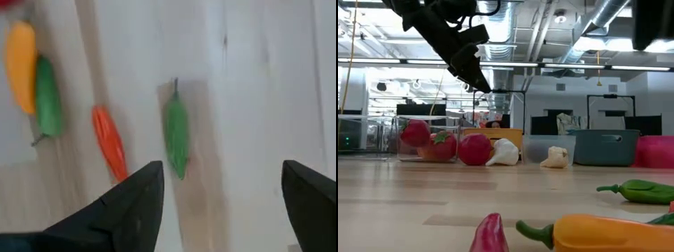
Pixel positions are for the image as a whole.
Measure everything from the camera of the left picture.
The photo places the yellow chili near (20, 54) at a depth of 0.184 m.
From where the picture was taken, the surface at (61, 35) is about 0.196 m away.
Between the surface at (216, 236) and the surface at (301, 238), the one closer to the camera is the surface at (301, 238).
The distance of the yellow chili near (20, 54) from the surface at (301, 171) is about 0.172 m.
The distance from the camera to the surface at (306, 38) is 0.219 m.
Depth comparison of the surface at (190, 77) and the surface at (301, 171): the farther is the surface at (190, 77).
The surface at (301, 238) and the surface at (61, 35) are 0.183 m apart.
